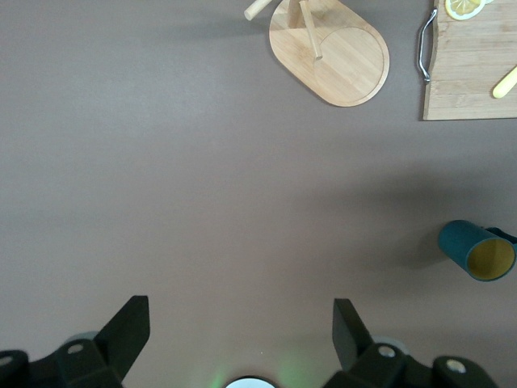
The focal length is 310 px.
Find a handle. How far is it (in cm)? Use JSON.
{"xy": [430, 22], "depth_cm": 50.8}
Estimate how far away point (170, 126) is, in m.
0.567
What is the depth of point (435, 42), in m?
0.511
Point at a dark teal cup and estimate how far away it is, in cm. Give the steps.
Location: (481, 250)
Endpoints: (470, 275), (482, 228)
Span in the image = sqrt((482 - 470)^2 + (275 - 228)^2) = 49 px
Real span: about 8.5 cm
Distance = focal length * real span / span in the image = 310 * 8.5 / 49 = 53.8 cm
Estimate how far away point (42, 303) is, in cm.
66.7
